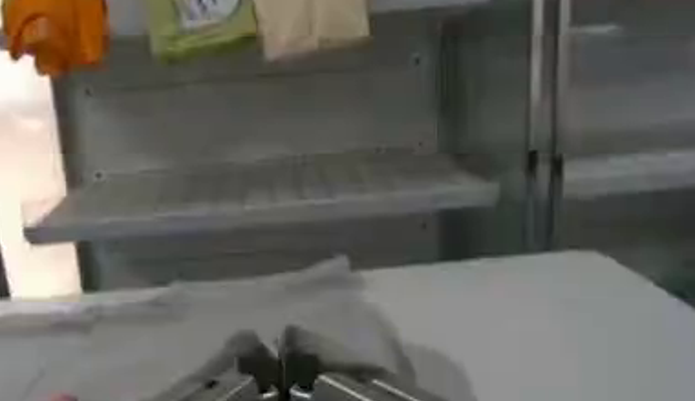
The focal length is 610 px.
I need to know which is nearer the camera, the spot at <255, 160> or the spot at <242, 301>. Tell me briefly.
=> Pretty sure it's the spot at <242, 301>.
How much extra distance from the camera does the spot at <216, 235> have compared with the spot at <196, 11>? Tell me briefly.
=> About 0.4 m further away.
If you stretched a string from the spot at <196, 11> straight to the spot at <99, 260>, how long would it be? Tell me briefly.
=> Roughly 0.7 m.
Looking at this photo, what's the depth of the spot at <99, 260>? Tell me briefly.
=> About 1.5 m from the camera.
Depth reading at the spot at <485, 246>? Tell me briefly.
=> It's roughly 1.3 m from the lens.
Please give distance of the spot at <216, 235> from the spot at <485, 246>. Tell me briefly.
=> 0.6 m or so.
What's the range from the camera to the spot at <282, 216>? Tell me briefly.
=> I'd say 1.1 m.
